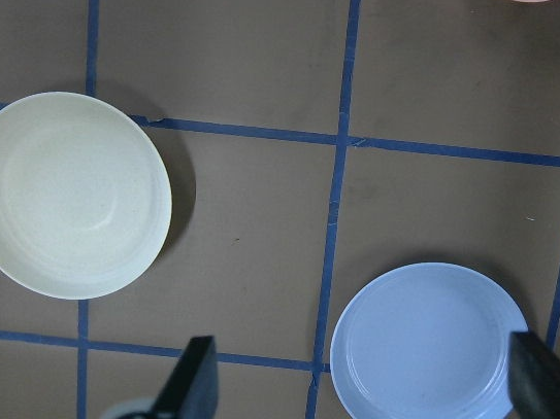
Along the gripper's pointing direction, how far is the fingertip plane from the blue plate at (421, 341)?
About 321 mm.
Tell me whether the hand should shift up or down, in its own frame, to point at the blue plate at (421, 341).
Down.
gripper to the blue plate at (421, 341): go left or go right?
Right.
